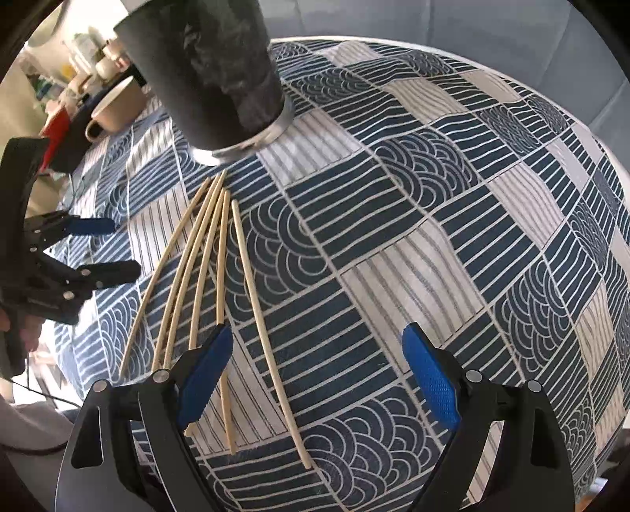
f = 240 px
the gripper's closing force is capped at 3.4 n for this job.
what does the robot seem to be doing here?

it looks like it's picking up thin wooden sticks from the table, maybe to put them in the dark container.

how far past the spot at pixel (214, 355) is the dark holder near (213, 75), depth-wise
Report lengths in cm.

2.6 centimetres

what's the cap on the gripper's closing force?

the closing force is capped at 3.4 n.

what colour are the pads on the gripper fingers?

blue

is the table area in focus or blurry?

mostly sharp and in focus

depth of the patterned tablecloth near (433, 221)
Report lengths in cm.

15.2 centimetres

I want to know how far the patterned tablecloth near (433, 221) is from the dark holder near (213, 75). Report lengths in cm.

18.4 centimetres

